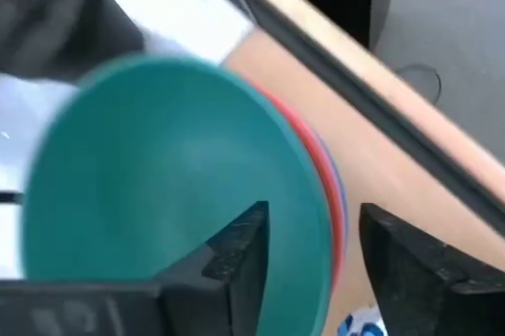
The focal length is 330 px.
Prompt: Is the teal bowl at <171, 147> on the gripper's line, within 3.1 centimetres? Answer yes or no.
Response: No

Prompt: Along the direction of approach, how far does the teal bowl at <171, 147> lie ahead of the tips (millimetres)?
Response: 85 millimetres

